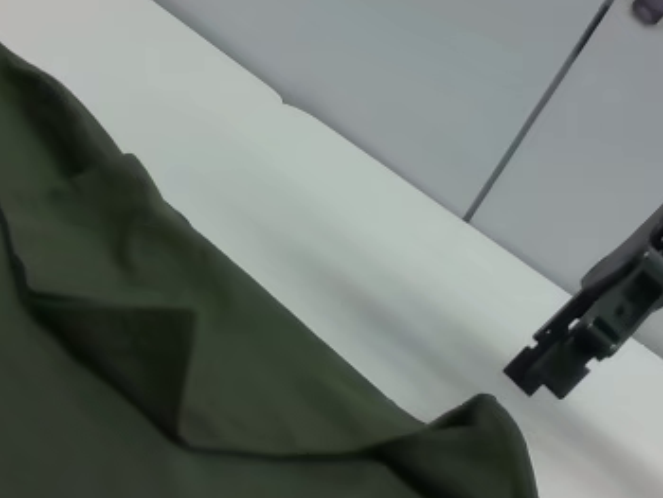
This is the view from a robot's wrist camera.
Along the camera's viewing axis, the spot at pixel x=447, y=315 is 74.0cm out.
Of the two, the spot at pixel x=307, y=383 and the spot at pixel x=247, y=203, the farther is the spot at pixel x=247, y=203.
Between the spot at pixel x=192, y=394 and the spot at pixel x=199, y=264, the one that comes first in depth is the spot at pixel x=192, y=394.
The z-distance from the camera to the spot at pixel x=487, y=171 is 92.9cm.
